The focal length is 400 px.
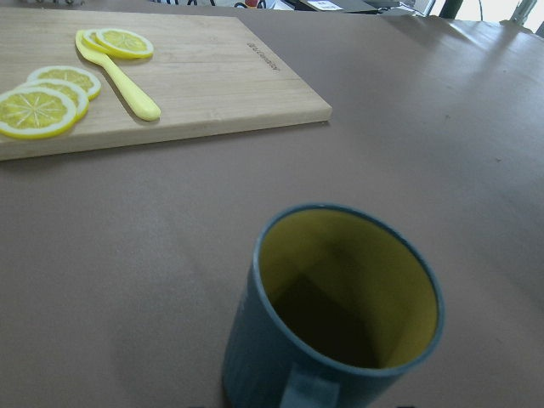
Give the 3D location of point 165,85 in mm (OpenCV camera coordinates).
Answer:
(-105, -118, 387)

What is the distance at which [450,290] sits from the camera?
0.306 m

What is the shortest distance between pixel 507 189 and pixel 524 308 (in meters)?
0.173

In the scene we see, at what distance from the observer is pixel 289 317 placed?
0.753 feet

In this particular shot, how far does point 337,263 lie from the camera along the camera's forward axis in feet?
0.683

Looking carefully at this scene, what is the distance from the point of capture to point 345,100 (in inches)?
19.64

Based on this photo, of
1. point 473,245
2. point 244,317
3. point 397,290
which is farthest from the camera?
point 473,245

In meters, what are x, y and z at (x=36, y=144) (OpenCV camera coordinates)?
(-0.173, -0.045, 0.290)

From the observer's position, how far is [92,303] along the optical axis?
228mm

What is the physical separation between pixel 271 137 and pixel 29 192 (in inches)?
8.54

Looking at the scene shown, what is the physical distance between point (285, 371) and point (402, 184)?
287 millimetres

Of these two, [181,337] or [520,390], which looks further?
[520,390]

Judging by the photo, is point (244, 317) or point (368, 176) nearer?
point (244, 317)

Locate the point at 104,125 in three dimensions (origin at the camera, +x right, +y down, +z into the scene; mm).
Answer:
(-135, -66, 320)

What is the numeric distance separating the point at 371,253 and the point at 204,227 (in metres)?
0.137

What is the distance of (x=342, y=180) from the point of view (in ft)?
1.232

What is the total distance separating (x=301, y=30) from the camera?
642 mm

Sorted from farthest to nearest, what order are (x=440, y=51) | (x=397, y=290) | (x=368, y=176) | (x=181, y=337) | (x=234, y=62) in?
(x=440, y=51) → (x=234, y=62) → (x=368, y=176) → (x=181, y=337) → (x=397, y=290)

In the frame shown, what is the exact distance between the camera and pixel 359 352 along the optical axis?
215 mm

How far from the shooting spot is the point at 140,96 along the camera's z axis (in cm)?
34.7

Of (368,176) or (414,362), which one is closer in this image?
(414,362)

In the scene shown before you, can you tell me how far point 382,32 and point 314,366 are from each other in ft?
2.441

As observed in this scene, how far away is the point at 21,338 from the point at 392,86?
0.534 meters
